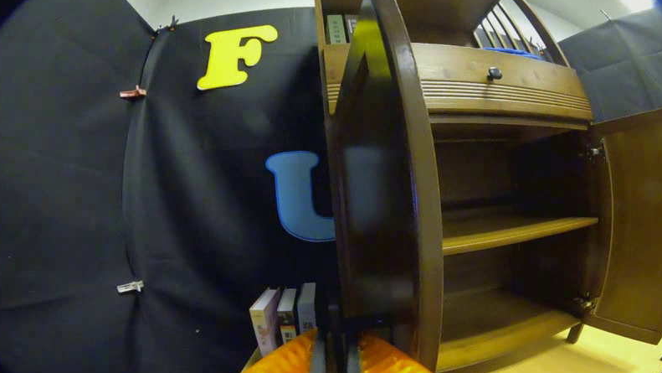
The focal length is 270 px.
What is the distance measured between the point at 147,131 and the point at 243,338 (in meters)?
0.485

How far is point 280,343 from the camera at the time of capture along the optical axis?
9.36 inches

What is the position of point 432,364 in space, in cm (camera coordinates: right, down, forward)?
(4.5, 8.9, 8.8)

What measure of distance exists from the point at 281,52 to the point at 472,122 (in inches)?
16.09

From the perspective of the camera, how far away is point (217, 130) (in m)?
0.437

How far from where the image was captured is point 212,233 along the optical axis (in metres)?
0.418

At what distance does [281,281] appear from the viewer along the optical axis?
41.6 centimetres

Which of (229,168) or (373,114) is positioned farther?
(229,168)

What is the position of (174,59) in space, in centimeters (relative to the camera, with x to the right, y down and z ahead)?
(-34.4, -32.4, 45.4)

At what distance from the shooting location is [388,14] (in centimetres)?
10.2

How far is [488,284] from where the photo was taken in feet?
1.228

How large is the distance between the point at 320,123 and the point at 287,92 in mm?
91

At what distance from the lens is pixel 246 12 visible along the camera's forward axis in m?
0.467

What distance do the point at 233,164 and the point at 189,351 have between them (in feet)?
1.394

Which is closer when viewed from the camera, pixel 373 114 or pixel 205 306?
pixel 373 114

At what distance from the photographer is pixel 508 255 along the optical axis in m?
0.373

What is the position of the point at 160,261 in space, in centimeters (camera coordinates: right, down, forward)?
(-31.7, 15.1, 40.4)

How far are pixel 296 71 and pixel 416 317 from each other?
48.0cm

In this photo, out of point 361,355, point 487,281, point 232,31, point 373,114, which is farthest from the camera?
point 232,31

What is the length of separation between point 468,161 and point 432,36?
0.279m

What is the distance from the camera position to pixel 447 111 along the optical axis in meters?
0.197

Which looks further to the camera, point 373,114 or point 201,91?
point 201,91

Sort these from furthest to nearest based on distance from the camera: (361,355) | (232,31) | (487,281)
(232,31) → (487,281) → (361,355)
